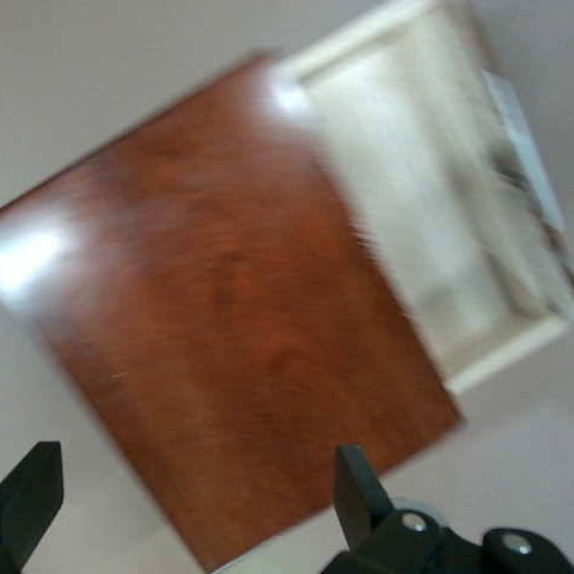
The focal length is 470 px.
The lateral shift required before the jaws line up with the box @ column 224, row 359 is 7 mm to the right.
The approach depth from the fingertips to the box @ column 224, row 359 is about 197 mm.
